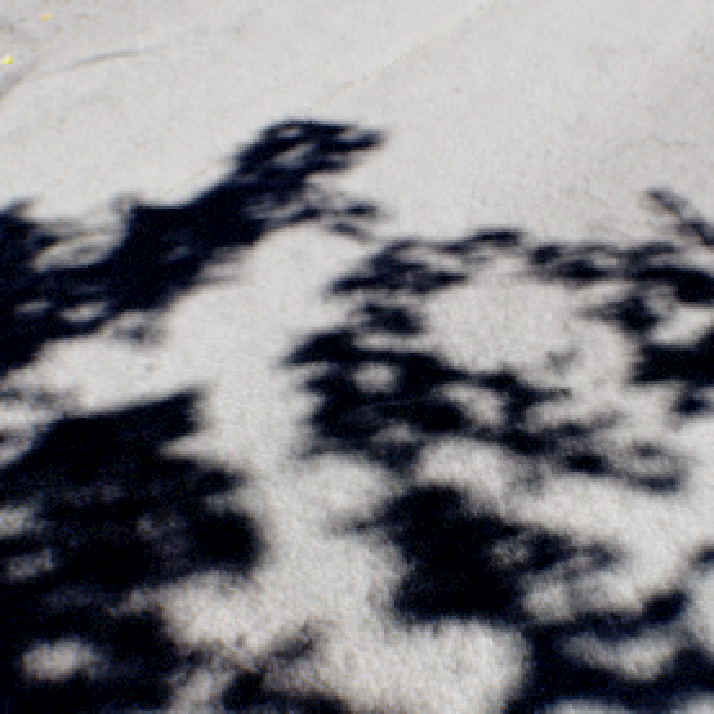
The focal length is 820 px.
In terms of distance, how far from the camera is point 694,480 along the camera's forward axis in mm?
3148

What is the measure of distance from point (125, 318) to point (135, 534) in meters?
1.25

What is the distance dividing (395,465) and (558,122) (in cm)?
292

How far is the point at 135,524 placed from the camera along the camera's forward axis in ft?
10.7

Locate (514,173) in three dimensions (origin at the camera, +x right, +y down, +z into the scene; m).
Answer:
(0.94, -1.08, 4.80)

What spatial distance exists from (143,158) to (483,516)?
3.17 m

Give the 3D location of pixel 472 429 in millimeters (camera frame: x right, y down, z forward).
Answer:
(502, 306, 3440)

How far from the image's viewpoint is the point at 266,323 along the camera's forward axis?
4012 mm

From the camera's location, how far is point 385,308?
4029 mm

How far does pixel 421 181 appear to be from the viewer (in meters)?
4.80

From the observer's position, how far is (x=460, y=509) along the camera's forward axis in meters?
3.16

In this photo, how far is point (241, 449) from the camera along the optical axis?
347 cm

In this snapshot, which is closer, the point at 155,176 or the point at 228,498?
the point at 228,498

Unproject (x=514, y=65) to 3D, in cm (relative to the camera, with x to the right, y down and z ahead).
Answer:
(113, -206, 579)

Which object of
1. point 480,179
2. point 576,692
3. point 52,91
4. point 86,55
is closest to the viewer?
point 576,692

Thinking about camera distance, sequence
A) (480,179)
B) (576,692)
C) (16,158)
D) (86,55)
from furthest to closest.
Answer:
1. (86,55)
2. (16,158)
3. (480,179)
4. (576,692)

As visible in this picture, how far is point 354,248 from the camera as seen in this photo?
438 centimetres

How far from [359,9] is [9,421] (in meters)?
4.40

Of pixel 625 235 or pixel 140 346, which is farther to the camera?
pixel 625 235

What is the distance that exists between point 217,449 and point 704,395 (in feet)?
6.89

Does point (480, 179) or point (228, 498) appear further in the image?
point (480, 179)

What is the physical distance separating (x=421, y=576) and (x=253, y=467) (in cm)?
84

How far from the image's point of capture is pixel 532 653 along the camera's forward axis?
2.71 meters
